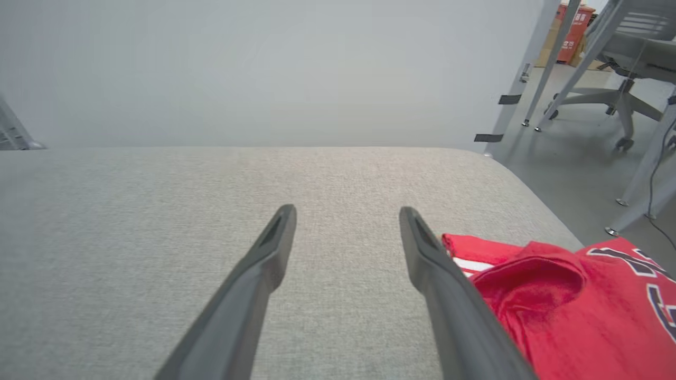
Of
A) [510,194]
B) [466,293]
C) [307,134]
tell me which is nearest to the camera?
[466,293]

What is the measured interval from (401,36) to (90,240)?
543 millimetres

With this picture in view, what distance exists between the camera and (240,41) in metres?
0.493

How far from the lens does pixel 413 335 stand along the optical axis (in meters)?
0.184

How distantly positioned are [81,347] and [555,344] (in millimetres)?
311

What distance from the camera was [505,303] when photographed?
170mm

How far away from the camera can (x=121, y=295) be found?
7.75 inches

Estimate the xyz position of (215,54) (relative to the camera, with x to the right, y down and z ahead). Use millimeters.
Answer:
(-240, -267, 507)

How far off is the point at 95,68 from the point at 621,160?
2.338 m

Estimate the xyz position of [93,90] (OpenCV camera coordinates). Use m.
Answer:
(-0.545, -0.220, 0.557)

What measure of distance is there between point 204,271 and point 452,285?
0.684 ft

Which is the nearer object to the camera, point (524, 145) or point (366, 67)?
point (366, 67)

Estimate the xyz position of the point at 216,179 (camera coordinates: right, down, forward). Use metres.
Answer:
(-0.149, -0.011, 0.320)

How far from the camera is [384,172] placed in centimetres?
34.8

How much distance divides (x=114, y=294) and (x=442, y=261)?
0.246 metres

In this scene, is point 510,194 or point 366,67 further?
point 366,67

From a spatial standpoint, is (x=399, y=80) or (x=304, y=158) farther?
(x=399, y=80)

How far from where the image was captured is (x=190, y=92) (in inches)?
21.92

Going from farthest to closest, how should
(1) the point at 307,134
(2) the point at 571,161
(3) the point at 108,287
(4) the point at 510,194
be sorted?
(2) the point at 571,161 → (1) the point at 307,134 → (4) the point at 510,194 → (3) the point at 108,287

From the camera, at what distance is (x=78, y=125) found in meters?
0.614

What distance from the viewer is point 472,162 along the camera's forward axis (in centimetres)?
39.1

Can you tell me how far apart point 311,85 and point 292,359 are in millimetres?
496

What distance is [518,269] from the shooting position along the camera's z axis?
16.7 centimetres
